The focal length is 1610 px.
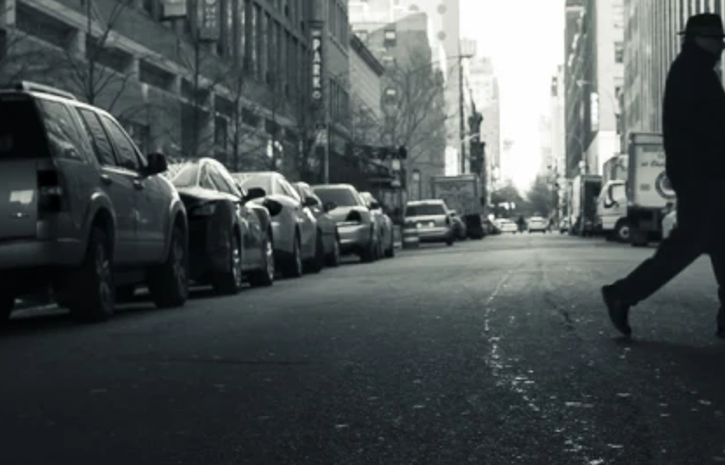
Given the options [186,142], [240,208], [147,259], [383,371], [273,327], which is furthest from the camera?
[186,142]

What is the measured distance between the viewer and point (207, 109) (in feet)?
141

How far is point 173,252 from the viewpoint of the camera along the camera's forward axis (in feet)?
51.8

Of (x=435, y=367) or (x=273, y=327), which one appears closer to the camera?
(x=435, y=367)

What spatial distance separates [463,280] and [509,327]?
800 centimetres

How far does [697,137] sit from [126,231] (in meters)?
5.98

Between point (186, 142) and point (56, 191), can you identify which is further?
point (186, 142)

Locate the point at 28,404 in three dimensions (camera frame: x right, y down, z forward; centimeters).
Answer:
(-156, 80, 771)

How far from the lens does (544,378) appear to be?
26.4ft

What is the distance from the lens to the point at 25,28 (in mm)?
31911

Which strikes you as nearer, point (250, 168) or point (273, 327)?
point (273, 327)

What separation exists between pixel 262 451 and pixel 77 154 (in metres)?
7.28

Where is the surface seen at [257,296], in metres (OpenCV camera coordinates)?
(-1.12, 0.68, 17.36)

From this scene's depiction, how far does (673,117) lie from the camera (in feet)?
32.2

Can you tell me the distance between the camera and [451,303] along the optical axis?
46.7ft

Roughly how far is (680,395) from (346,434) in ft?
5.47

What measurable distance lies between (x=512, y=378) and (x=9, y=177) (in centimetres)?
549

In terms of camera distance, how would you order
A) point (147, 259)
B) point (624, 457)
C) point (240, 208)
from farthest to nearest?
point (240, 208)
point (147, 259)
point (624, 457)

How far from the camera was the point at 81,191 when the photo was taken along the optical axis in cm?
1277

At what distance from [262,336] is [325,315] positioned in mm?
2023

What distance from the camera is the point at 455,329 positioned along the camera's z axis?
11134 mm

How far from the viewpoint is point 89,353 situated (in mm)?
10234

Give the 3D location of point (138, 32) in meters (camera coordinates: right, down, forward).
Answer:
(-5.58, -5.01, 40.60)
